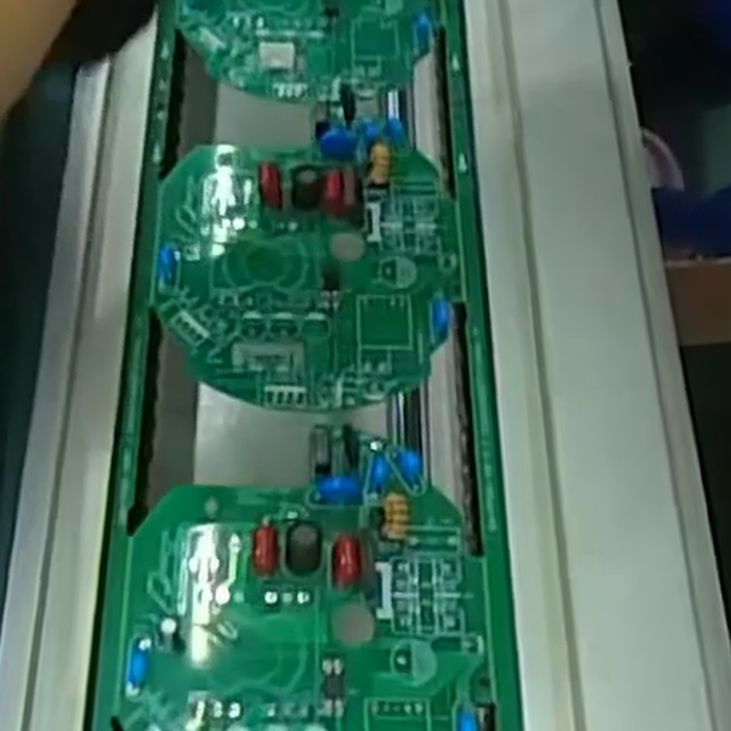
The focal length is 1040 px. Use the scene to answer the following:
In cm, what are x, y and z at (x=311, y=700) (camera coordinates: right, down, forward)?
(-1.2, 7.5, 23.5)

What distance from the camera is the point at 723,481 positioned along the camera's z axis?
426 mm

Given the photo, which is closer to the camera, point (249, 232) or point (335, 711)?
point (335, 711)

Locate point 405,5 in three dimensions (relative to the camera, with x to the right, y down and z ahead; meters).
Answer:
(0.013, -0.116, 0.335)

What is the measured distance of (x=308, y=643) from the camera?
0.791ft

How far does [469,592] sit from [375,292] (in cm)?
8.5

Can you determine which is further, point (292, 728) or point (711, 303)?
point (711, 303)

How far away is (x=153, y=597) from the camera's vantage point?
0.243 metres

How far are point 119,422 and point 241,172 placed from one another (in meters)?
0.084

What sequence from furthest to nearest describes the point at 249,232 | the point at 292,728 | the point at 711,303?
the point at 711,303 > the point at 249,232 > the point at 292,728

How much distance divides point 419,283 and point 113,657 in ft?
0.413

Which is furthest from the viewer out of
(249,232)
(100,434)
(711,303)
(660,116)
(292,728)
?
(660,116)

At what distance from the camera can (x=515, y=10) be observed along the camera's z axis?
32.2cm

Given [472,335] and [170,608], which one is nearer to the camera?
[170,608]

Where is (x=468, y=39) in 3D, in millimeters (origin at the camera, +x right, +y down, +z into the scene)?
(31, -99, 317)

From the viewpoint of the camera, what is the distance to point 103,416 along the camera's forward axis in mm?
260

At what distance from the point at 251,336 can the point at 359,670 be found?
0.297 feet

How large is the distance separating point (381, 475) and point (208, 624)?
0.055 m

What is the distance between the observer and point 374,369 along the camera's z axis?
27.5cm

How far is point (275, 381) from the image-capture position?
10.67 inches

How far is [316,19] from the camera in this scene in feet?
1.072

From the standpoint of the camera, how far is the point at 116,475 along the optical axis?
255 mm

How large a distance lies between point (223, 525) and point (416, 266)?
0.091 metres
